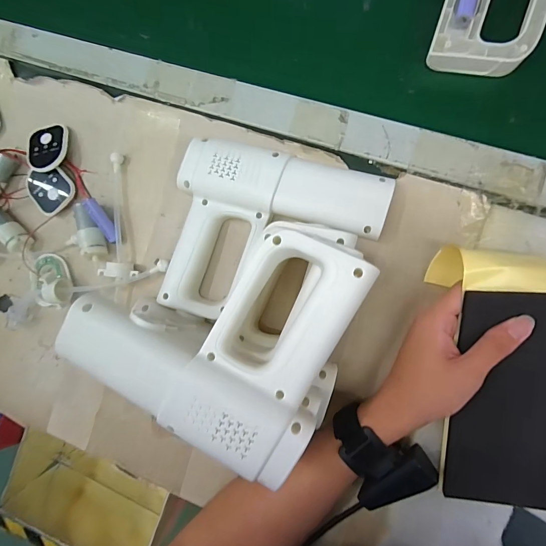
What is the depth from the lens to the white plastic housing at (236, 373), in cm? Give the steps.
Edge pixels: (71, 305), (304, 452)
True size parallel to the image plane ~ 20.3 cm
Size in pixels = sqrt((304 - 71)**2 + (452 - 305)**2) = 275 px
Focal length ~ 350 px
Distance = focal length * true size / size in pixels = 350 * 20.3 / 275 = 25.8 cm
